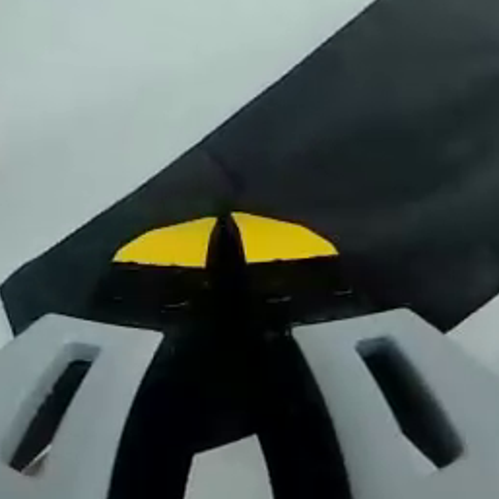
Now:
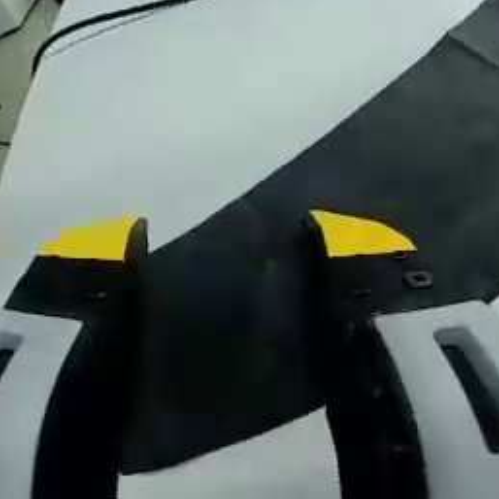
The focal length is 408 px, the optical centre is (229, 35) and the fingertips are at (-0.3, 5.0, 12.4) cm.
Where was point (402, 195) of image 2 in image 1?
[393, 145]
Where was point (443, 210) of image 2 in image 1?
[445, 168]
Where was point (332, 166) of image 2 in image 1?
[309, 104]
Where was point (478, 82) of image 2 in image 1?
[485, 3]
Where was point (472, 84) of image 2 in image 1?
[478, 5]
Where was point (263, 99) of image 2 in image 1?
[226, 17]
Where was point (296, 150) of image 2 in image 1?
[266, 83]
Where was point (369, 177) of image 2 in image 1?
[357, 118]
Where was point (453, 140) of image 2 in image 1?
[457, 76]
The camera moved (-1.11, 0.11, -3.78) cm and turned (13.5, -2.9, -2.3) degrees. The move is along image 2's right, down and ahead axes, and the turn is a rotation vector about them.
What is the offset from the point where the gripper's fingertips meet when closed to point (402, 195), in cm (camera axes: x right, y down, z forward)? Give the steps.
Match in image 1: (393, 145)
Lens distortion: too large to triangulate
Depth by eye ≈ 14.5 cm
Right of the camera ≈ 7.0 cm
Down from the camera ≈ 6.4 cm
Offset = (right, down, depth) − fingertips = (7.0, 6.4, 14.5) − (-0.3, 5.0, 12.4) = (7.3, 1.4, 2.1) cm
Between the fingers? no
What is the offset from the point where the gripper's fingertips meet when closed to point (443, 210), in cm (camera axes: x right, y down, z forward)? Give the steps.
Match in image 1: (445, 168)
Lens distortion: too large to triangulate
Depth by eye ≈ 13.2 cm
Right of the camera ≈ 8.3 cm
Down from the camera ≈ 6.8 cm
Offset = (right, down, depth) − fingertips = (8.3, 6.8, 13.2) − (-0.3, 5.0, 12.4) = (8.6, 1.8, 0.8) cm
Between the fingers? no
